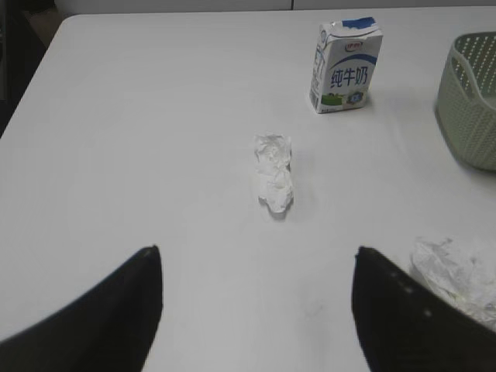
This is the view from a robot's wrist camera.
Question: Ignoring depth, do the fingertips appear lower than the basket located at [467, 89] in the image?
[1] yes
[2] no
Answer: [1] yes

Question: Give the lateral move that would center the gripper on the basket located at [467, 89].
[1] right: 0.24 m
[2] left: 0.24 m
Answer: [1] right: 0.24 m

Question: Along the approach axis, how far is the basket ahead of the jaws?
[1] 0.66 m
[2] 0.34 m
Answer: [2] 0.34 m

